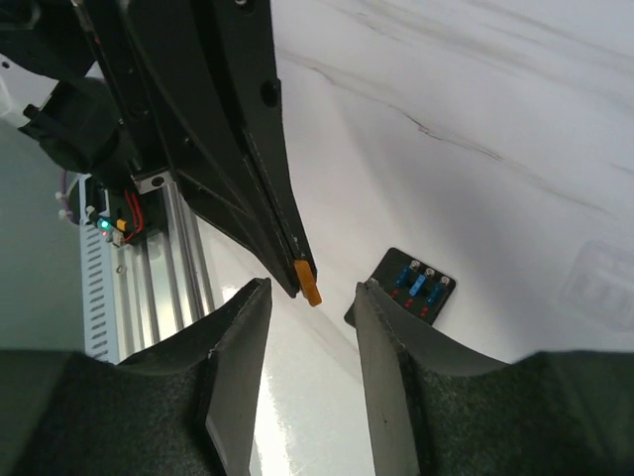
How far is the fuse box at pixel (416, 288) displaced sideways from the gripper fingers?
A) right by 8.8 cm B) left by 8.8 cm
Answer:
A) right by 8.8 cm
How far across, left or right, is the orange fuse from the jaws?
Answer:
Right by 0.1 cm
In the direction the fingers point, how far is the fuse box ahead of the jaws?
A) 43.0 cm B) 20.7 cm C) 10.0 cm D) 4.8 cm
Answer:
C) 10.0 cm
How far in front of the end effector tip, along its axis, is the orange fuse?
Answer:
0.8 cm
